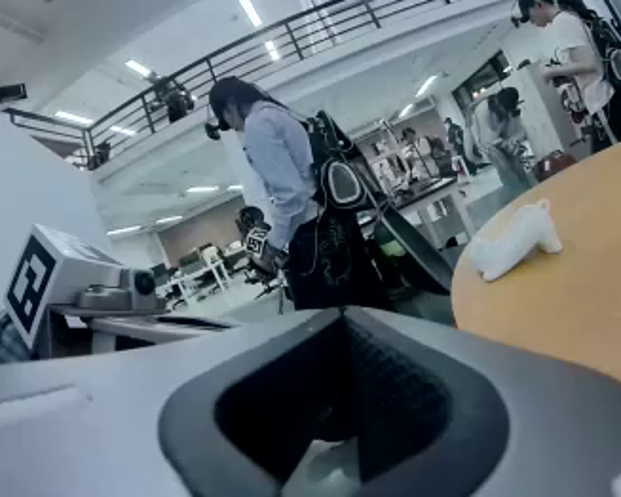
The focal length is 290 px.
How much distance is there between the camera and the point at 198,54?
4822 millimetres

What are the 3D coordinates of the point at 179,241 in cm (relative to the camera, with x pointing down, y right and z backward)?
(-6.6, -310.1, -673.4)

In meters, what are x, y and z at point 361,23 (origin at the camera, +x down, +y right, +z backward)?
(-3.275, 0.683, -3.320)

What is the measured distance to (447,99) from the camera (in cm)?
470.6

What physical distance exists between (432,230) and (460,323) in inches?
96.21

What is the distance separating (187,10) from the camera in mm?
3748

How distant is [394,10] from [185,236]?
20.788 feet

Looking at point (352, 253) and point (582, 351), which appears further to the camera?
point (352, 253)

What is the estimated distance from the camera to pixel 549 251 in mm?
376

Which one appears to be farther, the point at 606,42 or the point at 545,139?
the point at 545,139

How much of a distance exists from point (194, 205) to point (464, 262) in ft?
21.44

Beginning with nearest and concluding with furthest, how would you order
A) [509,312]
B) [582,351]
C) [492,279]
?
[582,351] → [509,312] → [492,279]

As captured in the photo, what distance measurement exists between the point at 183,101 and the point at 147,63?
5.976 feet

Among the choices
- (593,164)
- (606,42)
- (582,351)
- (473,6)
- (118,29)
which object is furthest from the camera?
(118,29)

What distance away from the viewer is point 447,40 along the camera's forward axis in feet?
10.35

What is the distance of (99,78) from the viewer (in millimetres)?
4621

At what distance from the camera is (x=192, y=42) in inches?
177.78

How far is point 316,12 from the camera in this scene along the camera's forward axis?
3410mm

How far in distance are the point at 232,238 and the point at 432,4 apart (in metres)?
5.96

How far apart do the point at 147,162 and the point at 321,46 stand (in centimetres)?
334.9

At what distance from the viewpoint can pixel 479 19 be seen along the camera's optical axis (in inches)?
112.97

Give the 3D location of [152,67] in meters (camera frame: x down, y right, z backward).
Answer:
(-3.483, -3.400, -4.839)

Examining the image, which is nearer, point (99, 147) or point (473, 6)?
point (473, 6)
